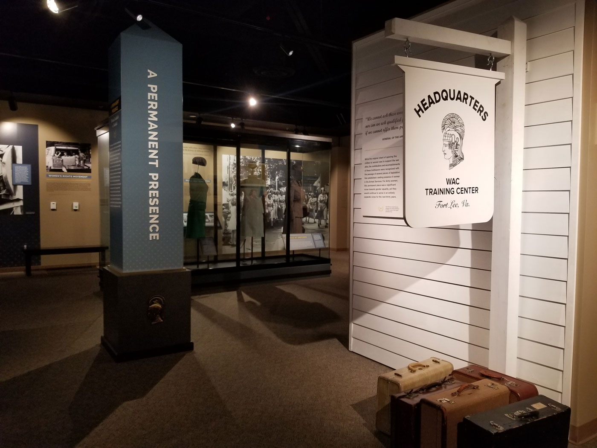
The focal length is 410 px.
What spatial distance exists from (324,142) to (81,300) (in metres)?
5.46

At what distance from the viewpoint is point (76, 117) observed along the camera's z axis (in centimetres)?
889

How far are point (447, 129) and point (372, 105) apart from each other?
1.52 meters

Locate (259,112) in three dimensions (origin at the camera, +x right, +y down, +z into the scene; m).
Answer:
(-0.82, -2.30, 8.55)

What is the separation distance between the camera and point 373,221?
12.5 feet

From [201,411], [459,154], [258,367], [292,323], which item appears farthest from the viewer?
[292,323]

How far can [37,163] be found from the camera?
8.58 m

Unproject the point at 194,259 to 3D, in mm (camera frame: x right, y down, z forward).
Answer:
(-2179, 738, 8664)

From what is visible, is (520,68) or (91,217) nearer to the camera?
(520,68)

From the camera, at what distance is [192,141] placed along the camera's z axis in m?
7.84

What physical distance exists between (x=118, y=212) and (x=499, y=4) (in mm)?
3483

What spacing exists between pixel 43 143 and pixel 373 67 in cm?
773

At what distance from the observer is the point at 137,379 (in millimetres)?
3430

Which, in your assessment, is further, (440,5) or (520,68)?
(440,5)

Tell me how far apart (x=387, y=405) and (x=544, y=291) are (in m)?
1.22

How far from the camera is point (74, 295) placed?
6547mm

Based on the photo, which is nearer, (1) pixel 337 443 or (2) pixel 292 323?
(1) pixel 337 443

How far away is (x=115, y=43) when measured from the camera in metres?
3.76

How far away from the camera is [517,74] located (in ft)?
8.29

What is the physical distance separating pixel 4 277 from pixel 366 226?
756cm

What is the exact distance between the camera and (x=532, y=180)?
2615 mm

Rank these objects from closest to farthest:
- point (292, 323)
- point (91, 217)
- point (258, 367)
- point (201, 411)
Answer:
point (201, 411), point (258, 367), point (292, 323), point (91, 217)

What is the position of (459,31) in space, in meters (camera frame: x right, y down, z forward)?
(0.91, -1.09, 2.33)
